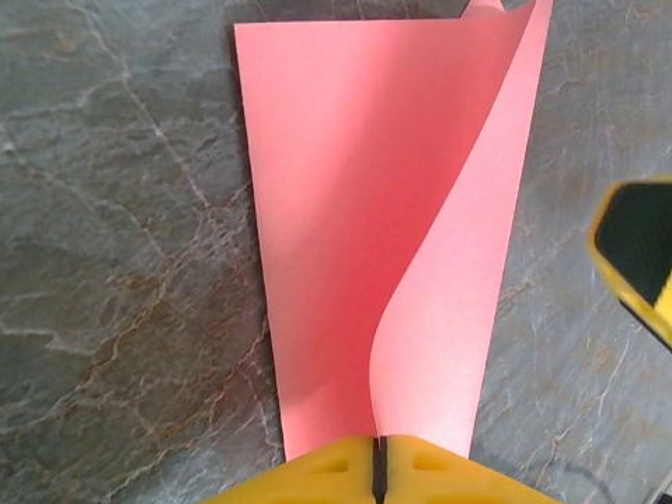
Starting from the current fingertip position, how should the arm move in the gripper frame to reach the paper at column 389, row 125? A rough figure will do. Reply in plain English.
=> Along the gripper's own axes, the paper is offset from the fingertips by 2 mm to the right, 49 mm up and 36 mm forward.
